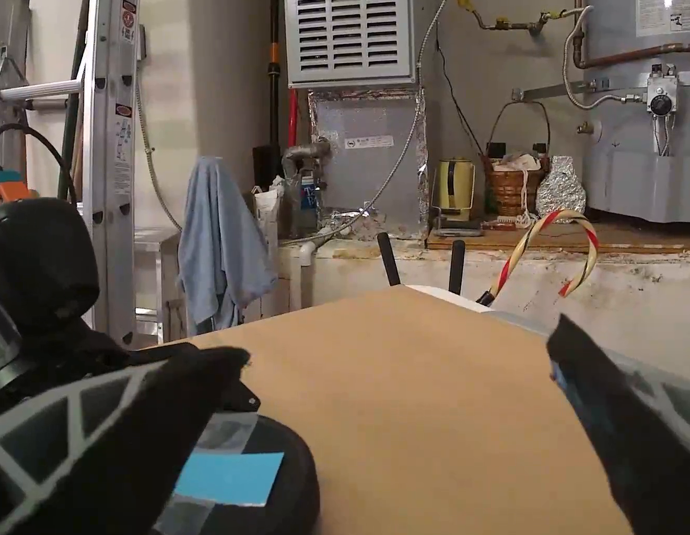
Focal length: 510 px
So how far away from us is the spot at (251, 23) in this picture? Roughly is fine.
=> 6 feet
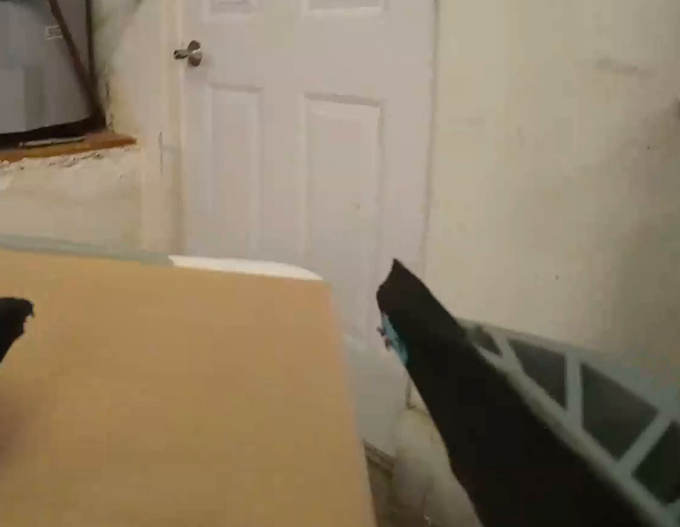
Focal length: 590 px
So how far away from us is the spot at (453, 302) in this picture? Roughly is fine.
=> 4 feet
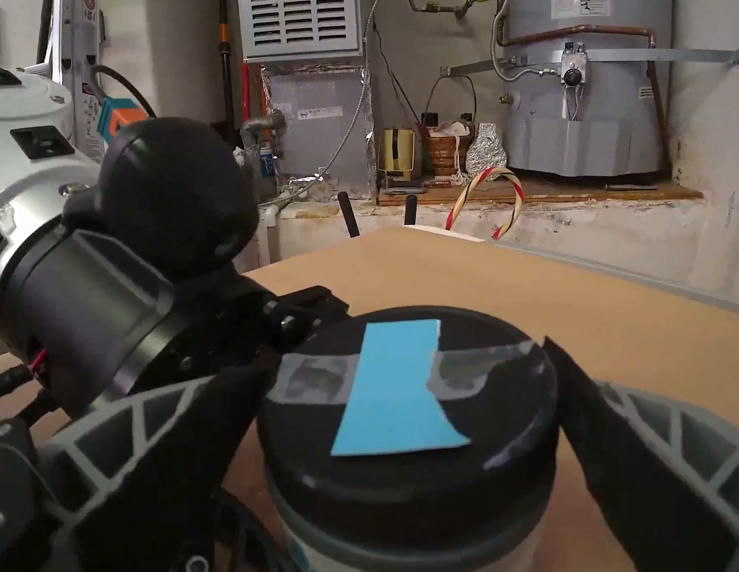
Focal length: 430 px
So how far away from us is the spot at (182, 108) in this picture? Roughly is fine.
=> 5 feet
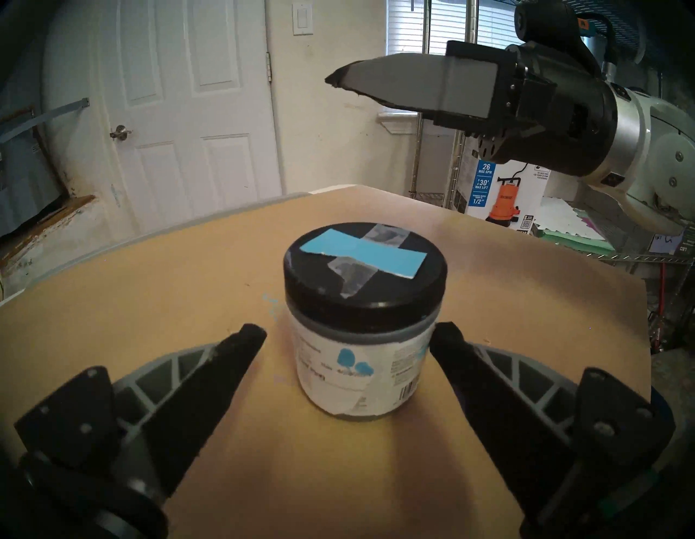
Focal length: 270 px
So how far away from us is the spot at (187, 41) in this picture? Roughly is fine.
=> 3 feet
